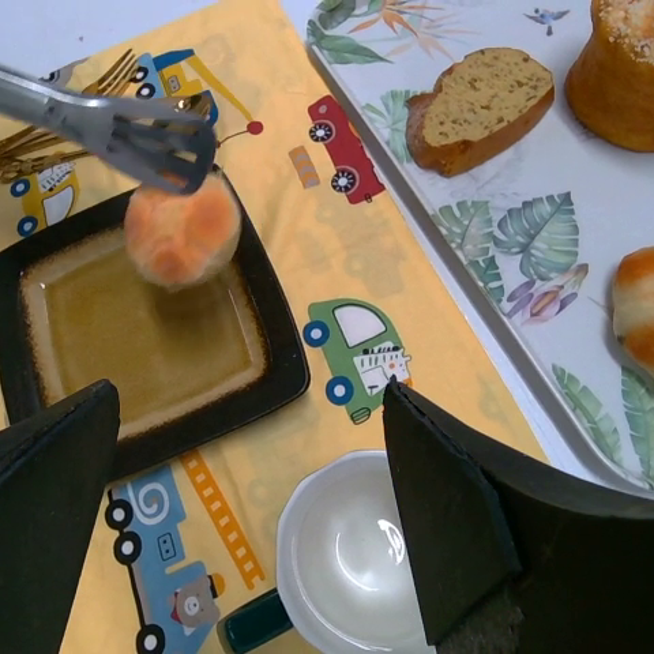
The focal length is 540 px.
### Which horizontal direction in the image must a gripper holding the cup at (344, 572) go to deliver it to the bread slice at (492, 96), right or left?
right

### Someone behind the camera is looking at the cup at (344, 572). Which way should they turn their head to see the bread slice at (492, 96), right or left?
right

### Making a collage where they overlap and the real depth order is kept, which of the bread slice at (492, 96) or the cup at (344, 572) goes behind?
the bread slice

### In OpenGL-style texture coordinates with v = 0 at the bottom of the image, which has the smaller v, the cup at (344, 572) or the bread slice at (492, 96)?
the cup

